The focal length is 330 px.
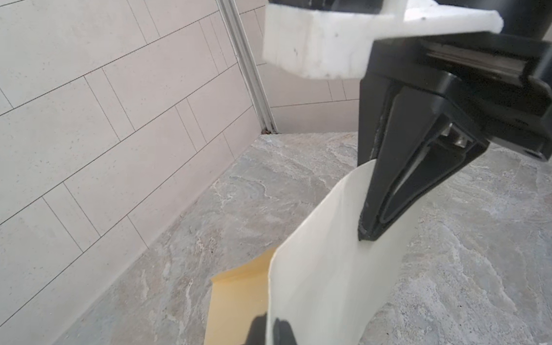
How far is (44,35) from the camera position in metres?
0.521

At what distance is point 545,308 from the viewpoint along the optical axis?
352 millimetres

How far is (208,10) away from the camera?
77.8 cm

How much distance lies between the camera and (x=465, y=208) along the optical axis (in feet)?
1.582

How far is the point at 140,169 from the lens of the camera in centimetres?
67.4

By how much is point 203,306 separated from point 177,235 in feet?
0.656

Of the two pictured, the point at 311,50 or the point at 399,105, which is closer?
the point at 311,50

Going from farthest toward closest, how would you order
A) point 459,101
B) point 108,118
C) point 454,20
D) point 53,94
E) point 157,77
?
point 157,77
point 108,118
point 53,94
point 459,101
point 454,20

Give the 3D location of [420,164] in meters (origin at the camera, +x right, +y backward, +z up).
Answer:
(0.077, -0.178, 0.005)

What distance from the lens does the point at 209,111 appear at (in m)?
0.808

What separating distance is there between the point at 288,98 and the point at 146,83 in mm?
376

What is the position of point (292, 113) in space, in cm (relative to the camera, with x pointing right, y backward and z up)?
(4.2, -91.1, 15.6)

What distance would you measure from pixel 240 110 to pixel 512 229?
2.126 ft

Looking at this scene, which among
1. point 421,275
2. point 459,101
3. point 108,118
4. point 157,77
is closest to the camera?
point 459,101

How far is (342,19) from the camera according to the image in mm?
96

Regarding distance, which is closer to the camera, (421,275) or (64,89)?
(421,275)

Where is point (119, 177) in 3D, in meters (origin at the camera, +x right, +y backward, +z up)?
(-0.312, -0.641, -0.007)

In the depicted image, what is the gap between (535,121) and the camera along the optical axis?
5.29 inches

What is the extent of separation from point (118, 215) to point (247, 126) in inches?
15.98

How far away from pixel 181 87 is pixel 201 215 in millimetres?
280

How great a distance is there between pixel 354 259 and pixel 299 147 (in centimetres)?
61.8

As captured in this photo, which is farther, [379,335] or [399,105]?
[379,335]

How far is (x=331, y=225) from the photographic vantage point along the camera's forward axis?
0.145 meters
